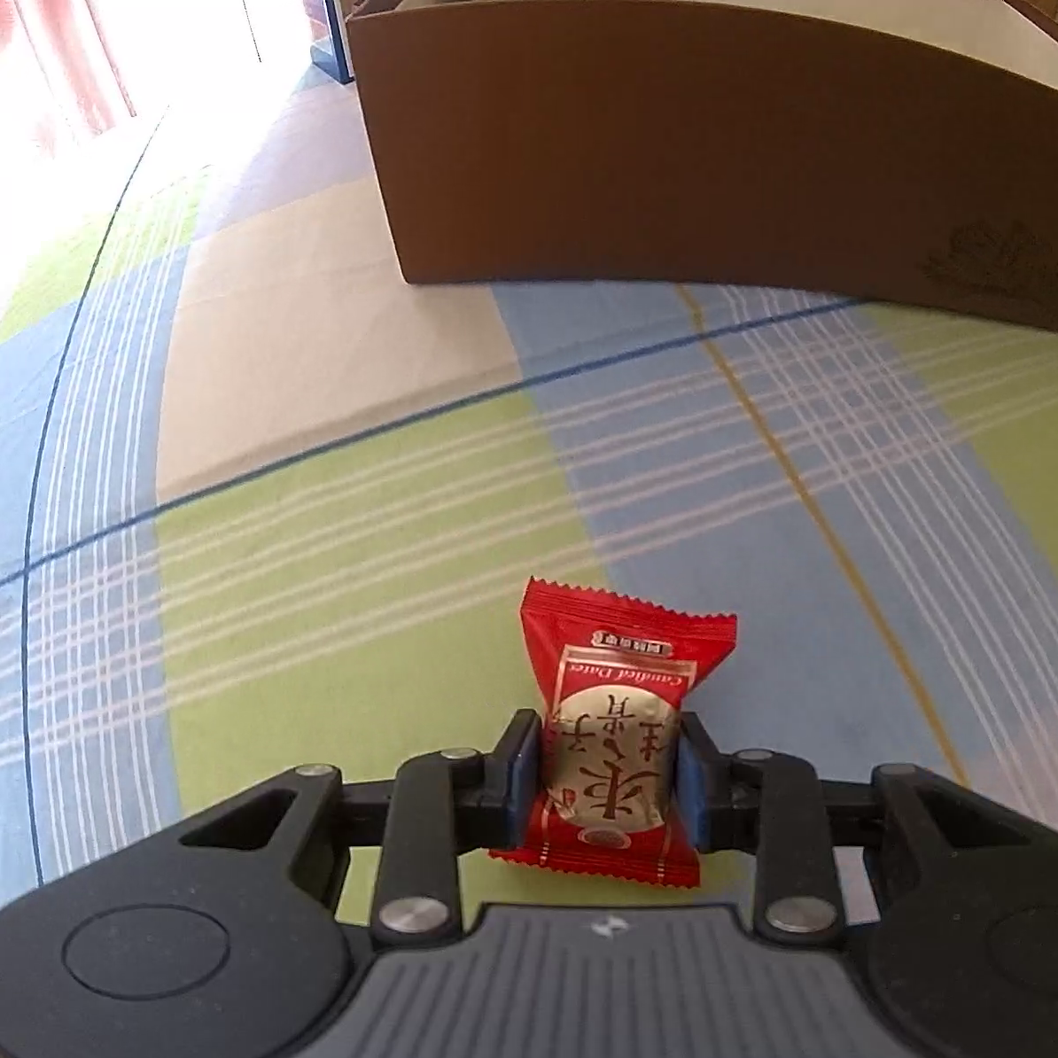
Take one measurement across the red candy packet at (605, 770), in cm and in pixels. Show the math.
Physical span: about 6.6 cm
Opposite edges: (590, 873), (632, 598)
Span in pixels = sqrt((632 - 590)^2 + (873 - 598)^2) = 278 px
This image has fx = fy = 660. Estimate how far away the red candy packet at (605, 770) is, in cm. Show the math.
Depth = focal length * physical span / span in pixels = 660 * 6.6 / 278 = 15.7 cm
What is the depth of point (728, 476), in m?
0.213
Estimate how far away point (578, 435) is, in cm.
21.8
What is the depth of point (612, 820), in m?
0.139
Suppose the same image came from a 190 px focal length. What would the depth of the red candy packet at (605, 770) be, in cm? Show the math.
Depth = focal length * physical span / span in pixels = 190 * 6.6 / 278 = 4.5 cm
